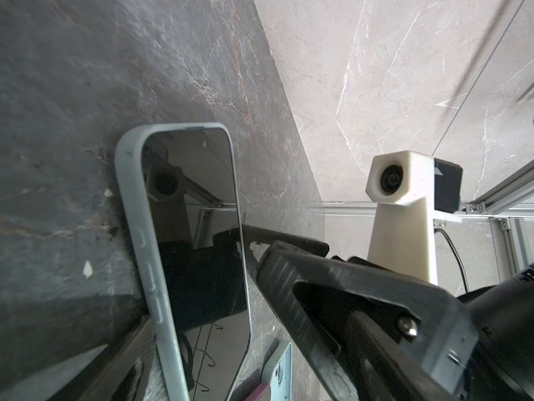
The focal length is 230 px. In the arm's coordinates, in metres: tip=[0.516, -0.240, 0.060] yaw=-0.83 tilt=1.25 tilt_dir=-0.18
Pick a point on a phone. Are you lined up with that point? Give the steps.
Phone: pixel (173, 161)
Spot straight below the gripper: (185, 321)
Gap right in the image ≈ -0.018 m
Gap up in the image ≈ 0.065 m
Image right, in the arm's axes = (cos(yaw), sin(yaw)) = (cos(-0.83), sin(-0.83)) = (0.675, -0.738)
Image up, in the arm's axes = (-sin(yaw), cos(yaw)) = (0.738, 0.675)
Move = gap right × image right + gap up × image up = -0.018 × (0.675, -0.738) + 0.065 × (0.738, 0.675) = (0.036, 0.057) m
Goal = tip + move = (0.516, -0.240) + (0.036, 0.057) = (0.552, -0.183) m
Distance to move = √(0.036² + 0.057²) = 0.067 m
Lined up (within 0.02 m)? 0.067 ≥ 0.02, so no
